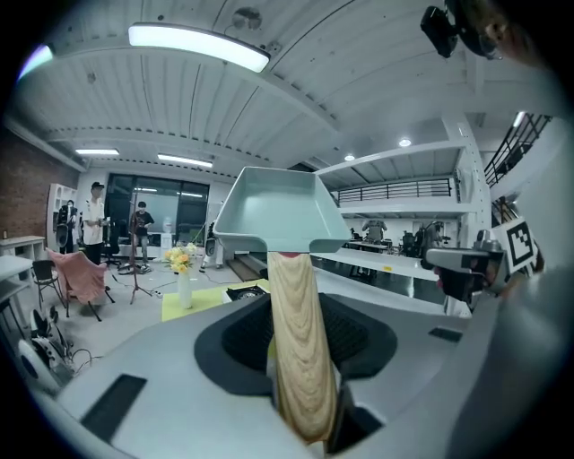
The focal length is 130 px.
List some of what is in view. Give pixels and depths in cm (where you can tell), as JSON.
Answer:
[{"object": "handle", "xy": [299, 341]}, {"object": "pan", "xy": [278, 211], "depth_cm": 19.4}]

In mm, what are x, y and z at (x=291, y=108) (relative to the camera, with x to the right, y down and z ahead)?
(26, -1679, 1504)

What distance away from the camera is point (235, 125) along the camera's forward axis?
72.38 inches

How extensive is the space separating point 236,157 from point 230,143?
334 mm

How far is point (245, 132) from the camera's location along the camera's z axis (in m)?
2.052

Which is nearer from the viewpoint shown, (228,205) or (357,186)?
(228,205)

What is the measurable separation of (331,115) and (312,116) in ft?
1.247

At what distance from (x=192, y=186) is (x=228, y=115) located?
10.551ft

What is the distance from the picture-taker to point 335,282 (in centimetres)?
151.4

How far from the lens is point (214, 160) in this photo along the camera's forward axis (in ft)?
10.203

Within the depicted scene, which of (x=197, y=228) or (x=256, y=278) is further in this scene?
(x=197, y=228)

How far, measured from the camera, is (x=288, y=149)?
2.597 m

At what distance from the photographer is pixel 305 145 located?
2.411 meters

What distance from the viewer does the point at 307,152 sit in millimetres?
2438

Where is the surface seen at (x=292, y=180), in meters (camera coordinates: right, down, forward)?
(0.005, -0.088, 0.237)

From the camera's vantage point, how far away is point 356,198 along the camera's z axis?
7145mm

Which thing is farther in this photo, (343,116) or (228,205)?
(343,116)

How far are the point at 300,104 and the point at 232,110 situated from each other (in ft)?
3.415
